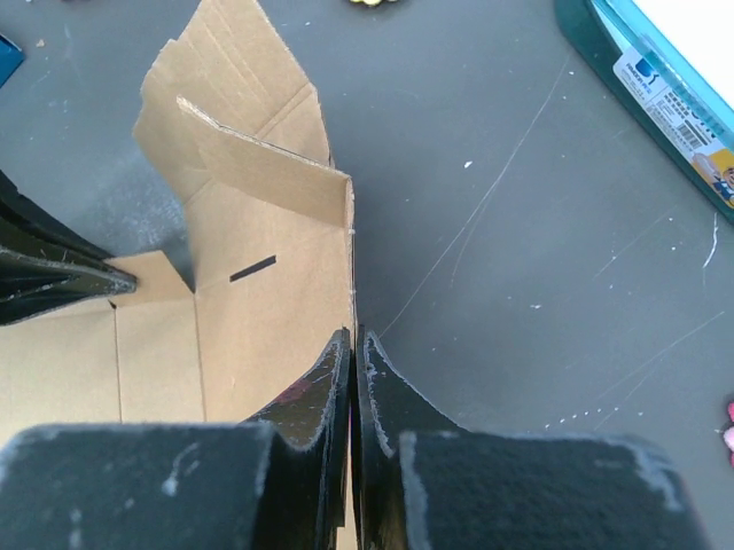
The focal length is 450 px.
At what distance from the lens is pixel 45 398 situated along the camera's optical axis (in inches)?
12.56

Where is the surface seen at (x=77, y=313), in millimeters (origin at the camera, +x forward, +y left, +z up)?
(325, 211, -25)

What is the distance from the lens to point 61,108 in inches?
13.75

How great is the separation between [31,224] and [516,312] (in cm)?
29.7

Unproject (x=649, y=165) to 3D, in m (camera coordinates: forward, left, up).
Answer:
(0.322, -0.205, 0.082)

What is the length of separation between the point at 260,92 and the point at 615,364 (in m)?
0.28

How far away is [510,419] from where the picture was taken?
303 millimetres

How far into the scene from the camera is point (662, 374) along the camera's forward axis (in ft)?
0.99

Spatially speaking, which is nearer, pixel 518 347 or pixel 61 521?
pixel 61 521

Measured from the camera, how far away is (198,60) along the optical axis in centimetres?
21.3

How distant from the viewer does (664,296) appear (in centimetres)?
30.9

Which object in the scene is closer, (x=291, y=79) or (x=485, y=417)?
(x=291, y=79)

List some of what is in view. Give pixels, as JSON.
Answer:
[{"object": "raised cardboard wall", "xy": [275, 287]}]

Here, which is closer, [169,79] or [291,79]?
[291,79]

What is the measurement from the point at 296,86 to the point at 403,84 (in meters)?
0.17

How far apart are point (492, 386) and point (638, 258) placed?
0.451 ft

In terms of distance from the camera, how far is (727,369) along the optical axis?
11.84 inches

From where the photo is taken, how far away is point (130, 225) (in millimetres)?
334
